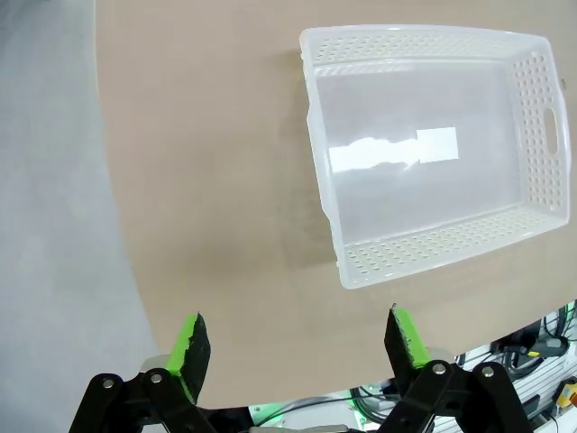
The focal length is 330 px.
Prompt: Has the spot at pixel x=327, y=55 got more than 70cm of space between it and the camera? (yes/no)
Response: No.

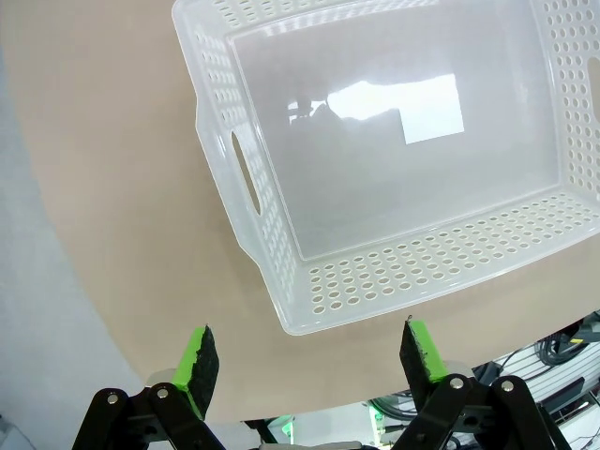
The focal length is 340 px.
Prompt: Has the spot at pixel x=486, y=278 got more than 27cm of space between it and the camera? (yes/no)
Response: No.

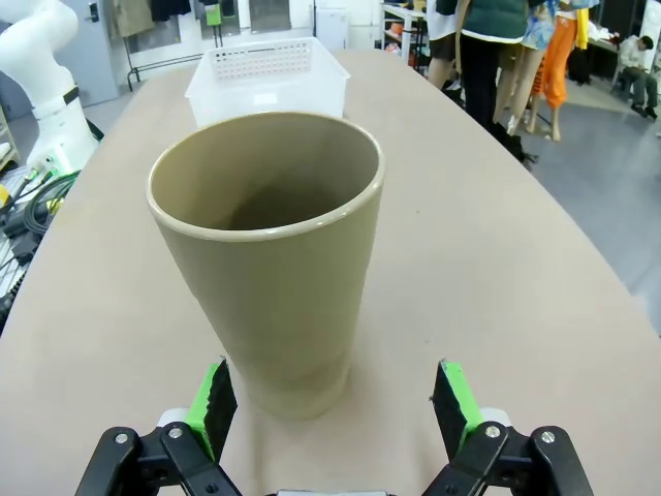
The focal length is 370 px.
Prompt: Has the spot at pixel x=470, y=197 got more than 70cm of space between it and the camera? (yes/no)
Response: No.

